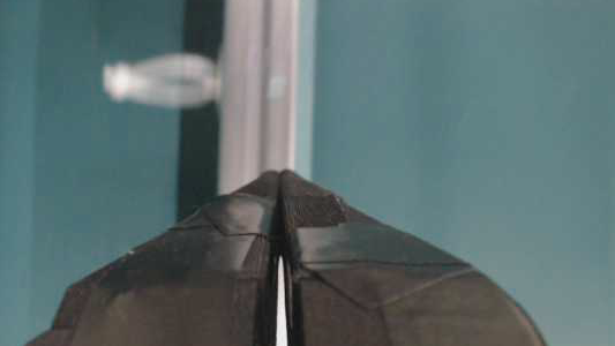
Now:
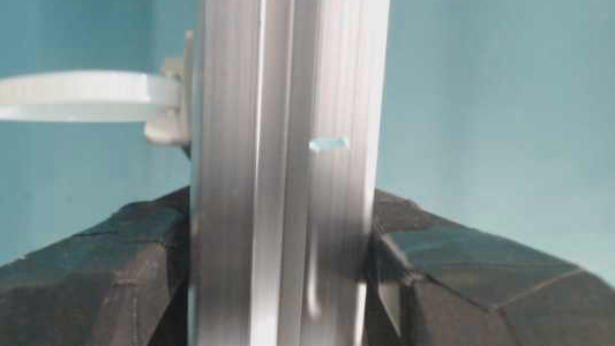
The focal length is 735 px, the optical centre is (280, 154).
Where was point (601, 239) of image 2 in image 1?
[604, 300]
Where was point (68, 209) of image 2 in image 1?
[8, 274]
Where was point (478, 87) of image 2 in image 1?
[456, 133]
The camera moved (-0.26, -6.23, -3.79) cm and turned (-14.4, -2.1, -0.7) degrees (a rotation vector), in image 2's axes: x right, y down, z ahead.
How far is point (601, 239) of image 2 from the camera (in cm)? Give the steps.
Match in image 1: (604, 300)
Lens distortion: small
Without the rotation = (604, 300) rotated by (14.4, 2.1, 0.7) degrees = (630, 118)
Disparity in y = 118 - 239 = -121 px
Pixels from centre = 118 - 154 = -36 px
Depth = (focal length × move down - pixels from centre × move ahead) / disparity = (735 × (-6.23) - (-36) × (-3.79)) / (-121) = (-4579.05 - 136.44) / (-121) = -4715.49 / (-121) = 39.0 cm
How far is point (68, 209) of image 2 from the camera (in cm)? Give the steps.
Match in image 1: (8, 274)
Lens distortion: small
Without the rotation = (8, 274) rotated by (14.4, 2.1, 0.7) degrees = (40, 85)
Disparity in y = 85 - 209 = -124 px
Pixels from centre = 85 - 154 = -69 px
Depth = (focal length × move down - pixels from centre × move ahead) / disparity = (735 × (-6.23) - (-69) × (-3.79)) / (-124) = (-4579.05 - 261.51) / (-124) = -4840.56 / (-124) = 39.0 cm
